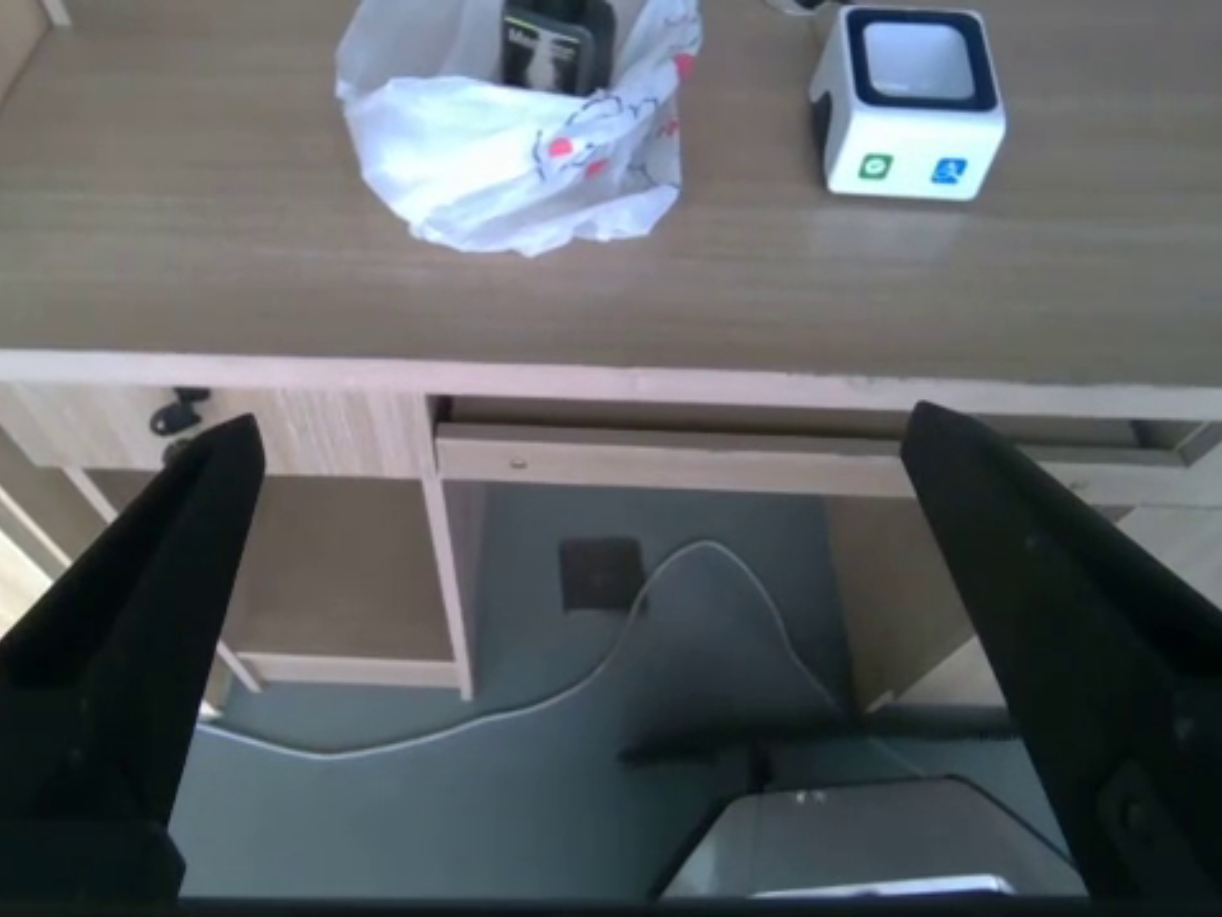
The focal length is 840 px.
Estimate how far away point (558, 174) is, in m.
0.487
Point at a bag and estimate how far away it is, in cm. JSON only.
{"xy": [515, 169], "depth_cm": 47.3}
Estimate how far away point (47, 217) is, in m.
0.533
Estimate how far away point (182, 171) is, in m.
0.559
